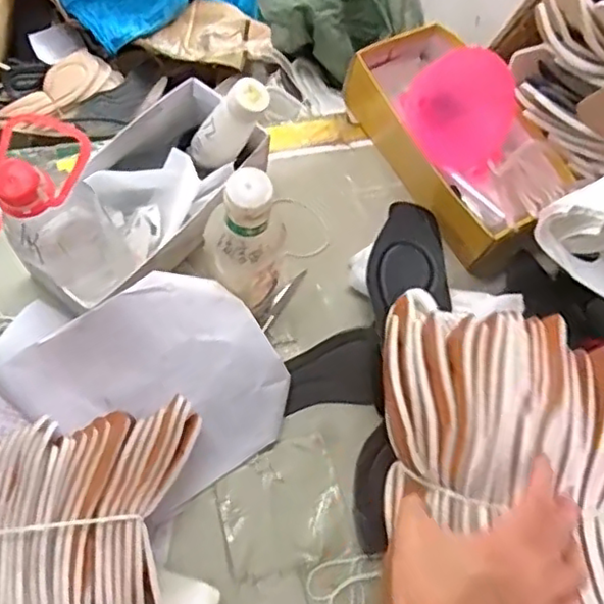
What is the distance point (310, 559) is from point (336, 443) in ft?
0.363

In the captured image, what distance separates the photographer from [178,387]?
2.059 ft

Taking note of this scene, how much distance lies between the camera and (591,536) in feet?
1.723

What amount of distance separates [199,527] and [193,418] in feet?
0.368

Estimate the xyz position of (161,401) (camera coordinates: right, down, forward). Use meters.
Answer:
(-0.137, 0.094, 0.628)

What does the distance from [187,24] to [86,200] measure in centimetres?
85.6

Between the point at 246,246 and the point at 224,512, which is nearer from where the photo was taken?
the point at 246,246

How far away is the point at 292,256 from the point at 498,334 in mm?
292

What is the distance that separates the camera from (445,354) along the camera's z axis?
513 millimetres

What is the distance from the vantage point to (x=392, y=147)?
80.9 cm

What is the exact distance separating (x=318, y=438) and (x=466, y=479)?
8.80 inches

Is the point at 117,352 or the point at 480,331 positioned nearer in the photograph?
the point at 480,331

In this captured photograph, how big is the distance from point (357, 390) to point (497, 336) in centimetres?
22.1

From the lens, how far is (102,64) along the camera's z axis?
122.6 centimetres

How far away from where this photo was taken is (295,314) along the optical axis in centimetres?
73.0

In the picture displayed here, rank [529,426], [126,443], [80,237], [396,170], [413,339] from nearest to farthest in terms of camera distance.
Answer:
1. [529,426]
2. [413,339]
3. [126,443]
4. [80,237]
5. [396,170]

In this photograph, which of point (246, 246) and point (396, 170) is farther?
point (396, 170)

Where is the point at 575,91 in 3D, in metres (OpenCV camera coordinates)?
(0.286, -0.225, 0.711)

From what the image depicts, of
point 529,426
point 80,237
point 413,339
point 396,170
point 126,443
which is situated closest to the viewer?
point 529,426

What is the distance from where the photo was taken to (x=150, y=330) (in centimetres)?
60.9

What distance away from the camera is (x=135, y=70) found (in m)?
1.280

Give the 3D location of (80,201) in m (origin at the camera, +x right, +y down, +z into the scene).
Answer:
(-0.220, -0.099, 0.618)

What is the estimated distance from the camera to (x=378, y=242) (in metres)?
0.728
